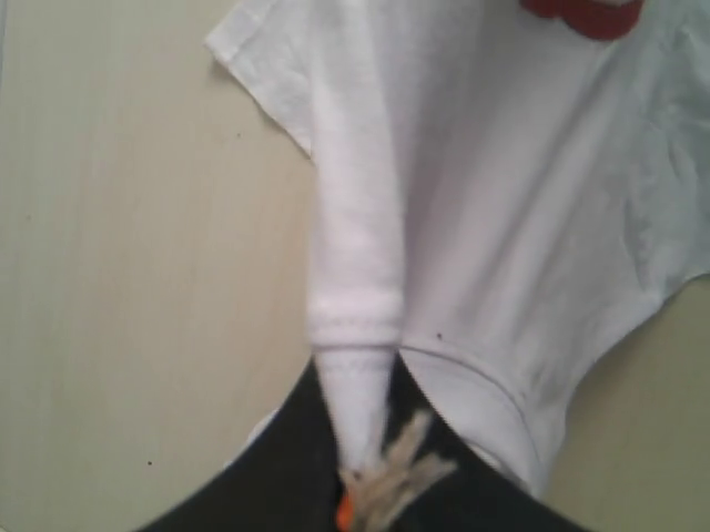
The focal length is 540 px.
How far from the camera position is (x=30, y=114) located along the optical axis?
17.15 inches

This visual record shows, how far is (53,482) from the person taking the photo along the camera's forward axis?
48.9 cm

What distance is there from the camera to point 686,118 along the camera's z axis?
0.273m

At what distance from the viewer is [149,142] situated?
0.397 meters

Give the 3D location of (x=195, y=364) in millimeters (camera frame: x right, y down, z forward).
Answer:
(-118, 92, 411)

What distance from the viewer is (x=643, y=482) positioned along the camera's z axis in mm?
304

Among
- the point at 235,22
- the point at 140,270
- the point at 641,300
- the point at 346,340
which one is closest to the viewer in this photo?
the point at 346,340

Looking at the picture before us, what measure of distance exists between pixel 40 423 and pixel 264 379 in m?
0.239

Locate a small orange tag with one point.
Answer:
(345,514)

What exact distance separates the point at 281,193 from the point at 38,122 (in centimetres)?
22.1

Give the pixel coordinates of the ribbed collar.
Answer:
(477,399)

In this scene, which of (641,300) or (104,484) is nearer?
(641,300)

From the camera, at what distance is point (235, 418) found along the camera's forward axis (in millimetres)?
404

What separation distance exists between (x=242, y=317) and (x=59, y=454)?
0.785 ft

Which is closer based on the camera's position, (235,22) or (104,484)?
(235,22)

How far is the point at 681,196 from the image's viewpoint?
0.916ft

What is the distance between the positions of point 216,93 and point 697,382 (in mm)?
332

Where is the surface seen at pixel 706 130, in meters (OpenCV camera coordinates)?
(0.173, -0.054, 0.270)

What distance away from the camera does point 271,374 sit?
15.26 inches
